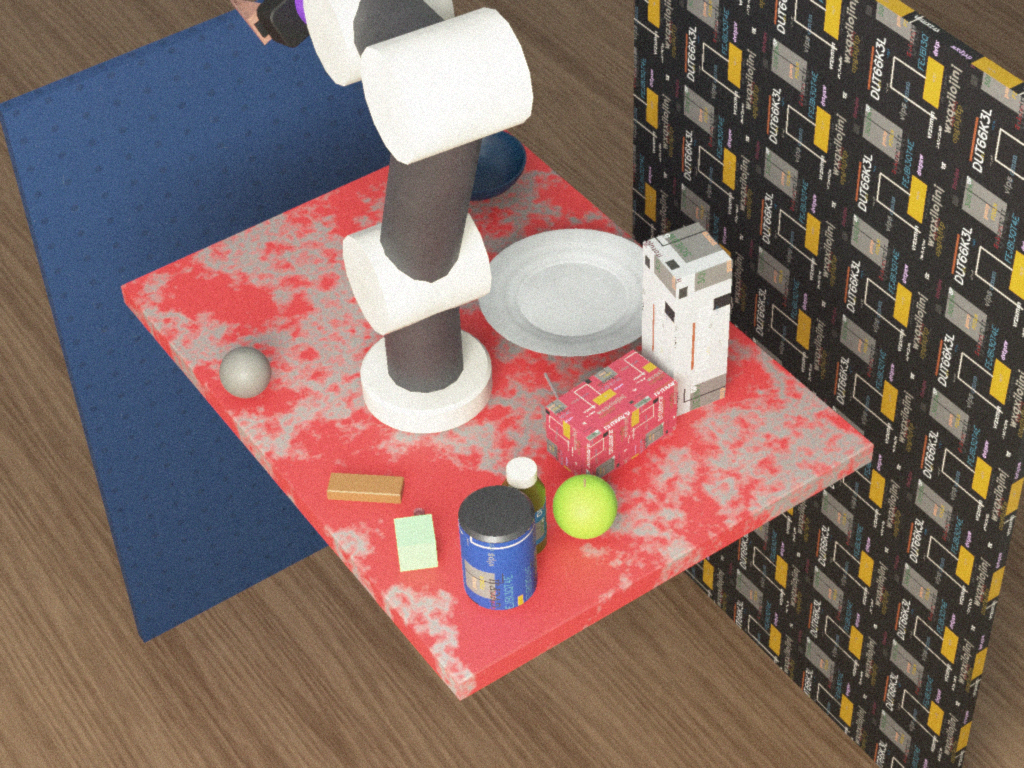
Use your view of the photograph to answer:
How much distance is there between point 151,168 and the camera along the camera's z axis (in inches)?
102.21

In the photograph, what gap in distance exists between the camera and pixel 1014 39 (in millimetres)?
4202

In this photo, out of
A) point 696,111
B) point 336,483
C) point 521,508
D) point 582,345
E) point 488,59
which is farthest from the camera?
point 696,111

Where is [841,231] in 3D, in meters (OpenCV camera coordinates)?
(0.398, -0.184, 2.411)

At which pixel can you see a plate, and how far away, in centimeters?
[567, 292], 229.1 centimeters

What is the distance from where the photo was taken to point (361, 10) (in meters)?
1.926

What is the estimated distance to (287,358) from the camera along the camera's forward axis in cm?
223.5

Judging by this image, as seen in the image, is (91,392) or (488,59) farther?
(91,392)

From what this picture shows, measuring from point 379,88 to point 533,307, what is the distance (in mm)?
549

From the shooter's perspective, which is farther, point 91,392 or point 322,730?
point 322,730

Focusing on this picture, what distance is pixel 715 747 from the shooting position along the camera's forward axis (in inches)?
116.65

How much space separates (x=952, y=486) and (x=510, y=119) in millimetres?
929

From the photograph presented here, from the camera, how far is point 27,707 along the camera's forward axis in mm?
3060

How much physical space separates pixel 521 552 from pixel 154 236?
96.5 cm

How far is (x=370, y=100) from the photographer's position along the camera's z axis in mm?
1810

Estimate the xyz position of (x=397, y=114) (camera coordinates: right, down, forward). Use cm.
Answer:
(-10.1, -23.7, 175.6)

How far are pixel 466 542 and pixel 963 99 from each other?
0.719m

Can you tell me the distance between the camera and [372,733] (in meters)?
3.003
